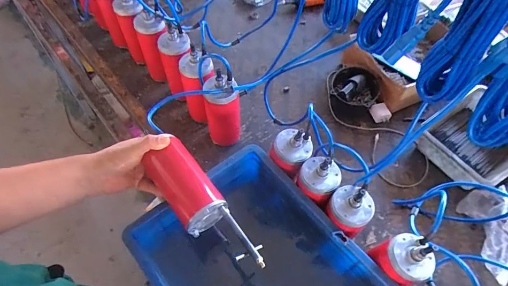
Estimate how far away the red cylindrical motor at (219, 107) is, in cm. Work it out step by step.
Edge pixels: (218, 68), (227, 146)
Real span ≈ 18.3 cm
Apparent span = sqrt((227 - 218)^2 + (146 - 68)^2) = 79 px
Focal length ≈ 310 px
Distance = focal length * real span / apparent span = 310 * 18.3 / 79 = 71.8 cm
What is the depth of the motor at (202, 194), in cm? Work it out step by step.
Edge pixels: (167, 145), (262, 268)
Real span ≈ 24.5 cm
Apparent span = sqrt((262 - 167)^2 + (268 - 145)^2) = 155 px
Distance = focal length * real span / apparent span = 310 * 24.5 / 155 = 49.0 cm
